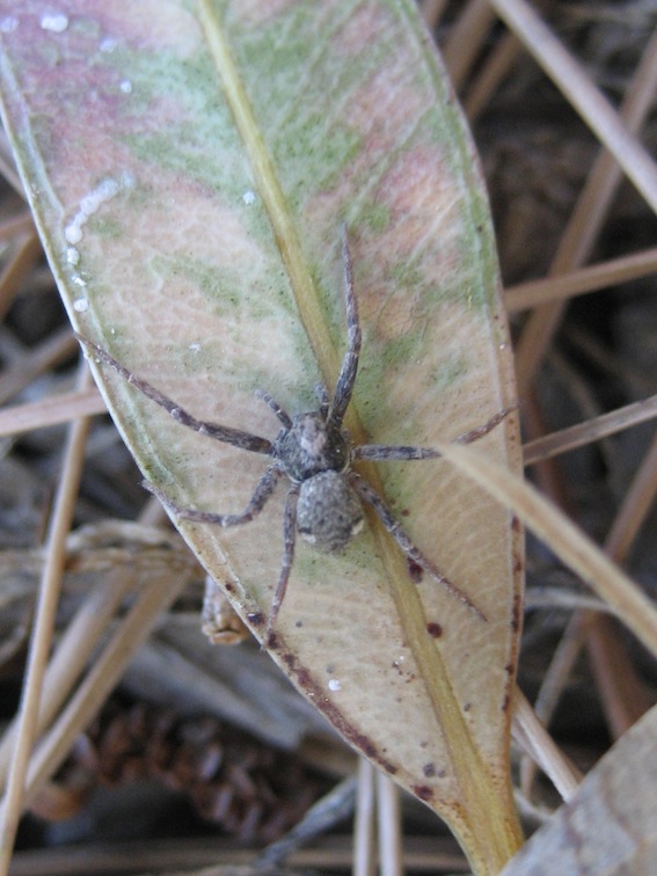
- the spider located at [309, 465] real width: 1.8 cm
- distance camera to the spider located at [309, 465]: 6.0 cm
